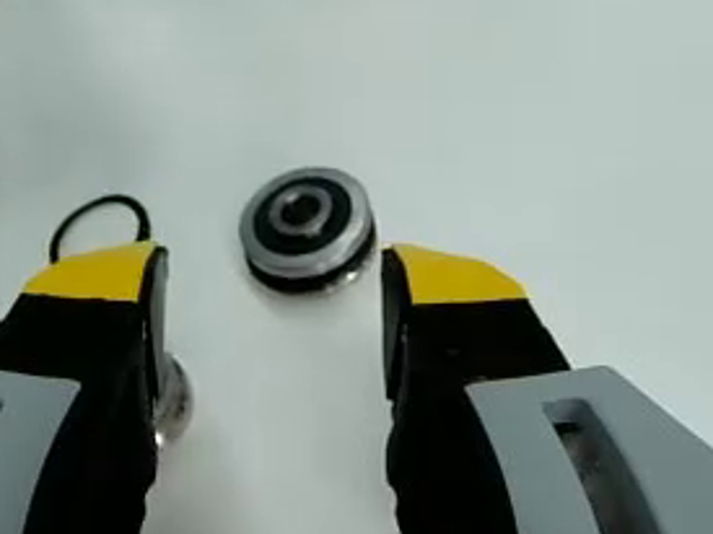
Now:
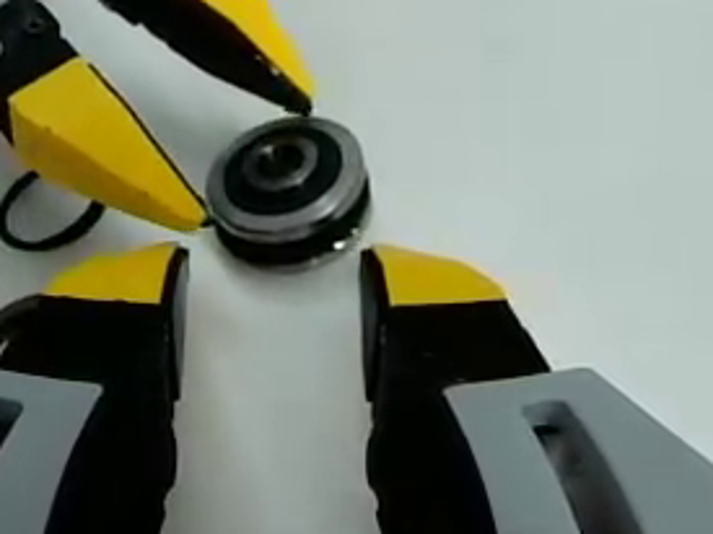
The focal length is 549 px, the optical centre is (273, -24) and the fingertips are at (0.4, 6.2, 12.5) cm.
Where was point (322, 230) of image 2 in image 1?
[337, 266]
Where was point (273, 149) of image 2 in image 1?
[294, 198]
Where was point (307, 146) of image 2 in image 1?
[323, 196]
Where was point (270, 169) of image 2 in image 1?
[292, 217]
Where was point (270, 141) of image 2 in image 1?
[292, 190]
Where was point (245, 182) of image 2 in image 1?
[270, 227]
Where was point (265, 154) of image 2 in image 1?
[288, 203]
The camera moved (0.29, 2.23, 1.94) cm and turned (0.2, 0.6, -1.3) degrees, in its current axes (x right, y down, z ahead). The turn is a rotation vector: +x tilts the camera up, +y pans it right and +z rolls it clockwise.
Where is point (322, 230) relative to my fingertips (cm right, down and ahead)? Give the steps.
In image 1: (337, 266)
Lens distortion: too large to triangulate
Depth ≈ 12.0 cm
Right of the camera ≈ 1.2 cm
Down from the camera ≈ 6.0 cm
From the fingertips = (right, down, depth) - fingertips = (1.2, 6.0, 12.0) - (0.4, 6.2, 12.5) = (0.8, -0.2, -0.5) cm
Between the fingers? yes
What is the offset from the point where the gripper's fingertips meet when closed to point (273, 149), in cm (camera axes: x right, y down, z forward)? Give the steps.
In image 1: (294, 198)
Lens distortion: too large to triangulate
Depth ≈ 14.0 cm
Right of the camera ≈ 0.0 cm
Down from the camera ≈ 4.6 cm
From the fingertips = (right, down, depth) - fingertips = (0.0, 4.6, 14.0) - (0.4, 6.2, 12.5) = (-0.4, -1.6, 1.5) cm
Between the fingers? maybe
